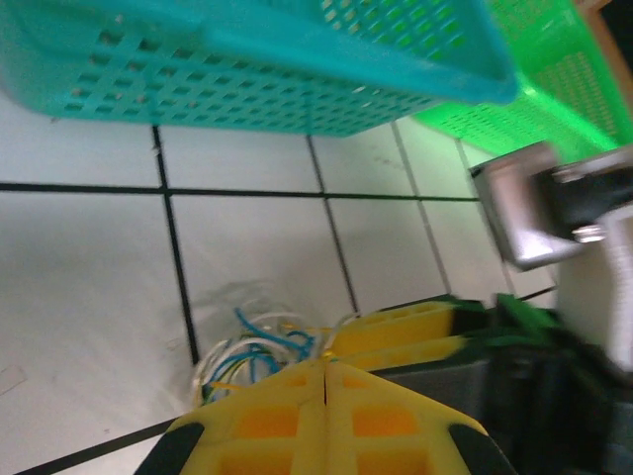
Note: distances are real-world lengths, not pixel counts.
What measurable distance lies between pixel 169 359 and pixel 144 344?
1.2cm

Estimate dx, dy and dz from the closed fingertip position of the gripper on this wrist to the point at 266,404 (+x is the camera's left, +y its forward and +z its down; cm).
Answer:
(1.0, -2.2, -0.4)

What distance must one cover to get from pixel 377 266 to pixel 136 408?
0.525 feet

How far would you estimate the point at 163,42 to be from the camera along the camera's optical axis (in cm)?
11.4

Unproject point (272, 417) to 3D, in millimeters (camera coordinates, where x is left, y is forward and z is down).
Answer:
(8, 72, 33)

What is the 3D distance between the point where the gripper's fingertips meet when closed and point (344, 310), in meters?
0.134

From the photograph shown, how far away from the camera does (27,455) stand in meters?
0.124

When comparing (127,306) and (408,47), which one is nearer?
(127,306)

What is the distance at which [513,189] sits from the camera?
5.03 inches

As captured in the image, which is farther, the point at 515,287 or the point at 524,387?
the point at 515,287

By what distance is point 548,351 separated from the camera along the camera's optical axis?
11.6 centimetres

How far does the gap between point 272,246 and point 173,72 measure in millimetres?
101

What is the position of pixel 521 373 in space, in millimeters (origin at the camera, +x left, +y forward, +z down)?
(-61, 115, 40)

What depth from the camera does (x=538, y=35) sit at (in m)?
0.533

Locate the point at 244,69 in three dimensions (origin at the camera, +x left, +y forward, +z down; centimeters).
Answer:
(2.5, 14.0, -6.1)

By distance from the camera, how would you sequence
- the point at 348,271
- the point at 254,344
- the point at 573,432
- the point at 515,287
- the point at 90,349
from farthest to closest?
the point at 515,287
the point at 348,271
the point at 254,344
the point at 90,349
the point at 573,432

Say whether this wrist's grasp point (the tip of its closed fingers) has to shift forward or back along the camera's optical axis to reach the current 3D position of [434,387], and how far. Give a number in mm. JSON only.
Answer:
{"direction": "forward", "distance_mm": 25}

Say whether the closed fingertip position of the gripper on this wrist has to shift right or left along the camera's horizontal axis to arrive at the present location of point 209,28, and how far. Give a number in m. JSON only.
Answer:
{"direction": "left", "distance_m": 0.026}

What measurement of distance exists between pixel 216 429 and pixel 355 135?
0.834 ft

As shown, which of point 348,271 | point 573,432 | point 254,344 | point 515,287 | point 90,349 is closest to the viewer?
point 573,432

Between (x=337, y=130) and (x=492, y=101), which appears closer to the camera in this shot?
(x=492, y=101)

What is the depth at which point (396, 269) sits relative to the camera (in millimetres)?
265

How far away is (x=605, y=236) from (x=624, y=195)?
0.042ft

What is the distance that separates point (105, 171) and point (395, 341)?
147 millimetres

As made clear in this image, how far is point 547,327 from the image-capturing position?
0.140m

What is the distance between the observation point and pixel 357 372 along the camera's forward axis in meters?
0.084

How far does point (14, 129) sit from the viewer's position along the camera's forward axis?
152 mm
